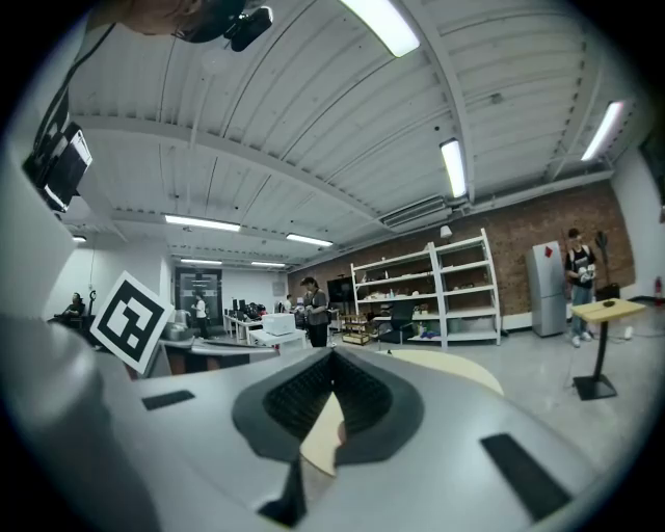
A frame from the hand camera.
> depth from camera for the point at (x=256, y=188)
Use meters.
It's 2.03 m away.
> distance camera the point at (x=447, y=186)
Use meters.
Roughly 2.24 m.
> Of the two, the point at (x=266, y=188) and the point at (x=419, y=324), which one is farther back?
My answer is the point at (x=419, y=324).
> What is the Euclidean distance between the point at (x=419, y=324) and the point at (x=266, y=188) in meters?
I'd say 3.66 m.
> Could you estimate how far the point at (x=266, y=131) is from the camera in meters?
1.21 m or so.
